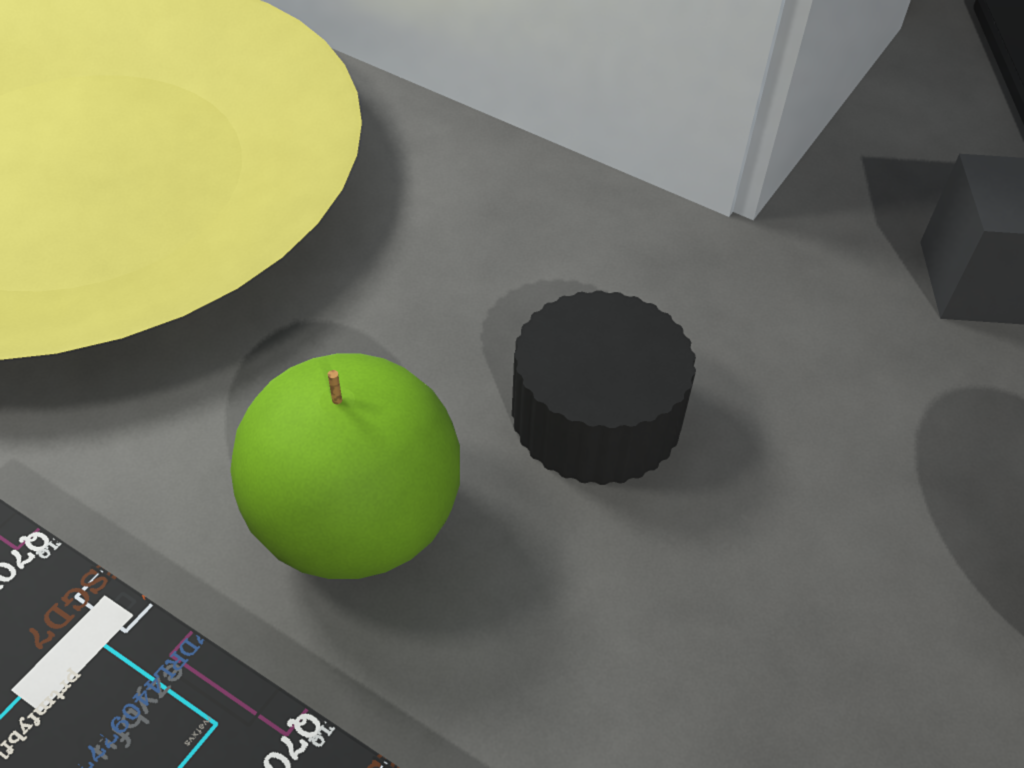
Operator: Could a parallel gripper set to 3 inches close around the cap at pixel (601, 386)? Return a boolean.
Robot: true
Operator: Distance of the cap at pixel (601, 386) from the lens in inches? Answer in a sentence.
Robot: The cap at pixel (601, 386) appears at a camera distance of 11.8 inches.
